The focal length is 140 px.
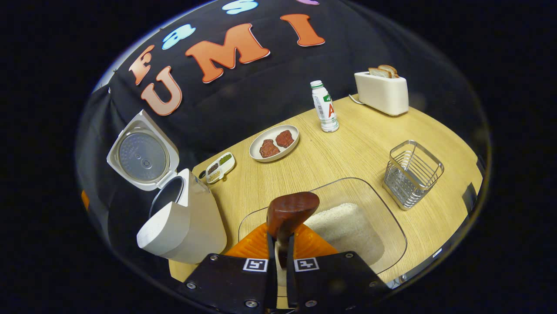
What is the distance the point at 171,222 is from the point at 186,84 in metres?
0.721

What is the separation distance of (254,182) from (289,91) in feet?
1.714

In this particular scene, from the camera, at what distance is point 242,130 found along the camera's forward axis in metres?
0.754

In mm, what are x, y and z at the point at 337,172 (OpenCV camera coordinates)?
(141, 37, 320)

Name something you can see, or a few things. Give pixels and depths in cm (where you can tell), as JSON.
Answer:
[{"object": "wooden spoon", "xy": [289, 210], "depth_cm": 8.0}, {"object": "rice tray", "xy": [394, 226]}]

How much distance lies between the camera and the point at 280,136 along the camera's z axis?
544 millimetres

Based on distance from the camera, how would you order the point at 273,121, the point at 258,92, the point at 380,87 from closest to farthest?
the point at 380,87 < the point at 258,92 < the point at 273,121

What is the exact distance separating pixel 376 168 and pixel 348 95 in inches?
24.15

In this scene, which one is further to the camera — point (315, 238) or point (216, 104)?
point (216, 104)

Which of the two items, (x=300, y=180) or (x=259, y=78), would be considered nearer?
(x=300, y=180)

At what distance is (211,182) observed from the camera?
53.0cm

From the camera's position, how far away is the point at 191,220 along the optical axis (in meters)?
0.192

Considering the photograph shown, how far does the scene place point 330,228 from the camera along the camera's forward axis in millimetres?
215

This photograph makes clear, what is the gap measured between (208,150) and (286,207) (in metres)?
0.879

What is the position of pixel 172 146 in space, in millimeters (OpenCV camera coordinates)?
(-310, -42, 313)

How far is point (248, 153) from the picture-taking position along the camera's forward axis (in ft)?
1.936

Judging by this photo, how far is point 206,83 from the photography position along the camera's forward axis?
1.716 ft

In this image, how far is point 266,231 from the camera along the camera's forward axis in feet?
0.366
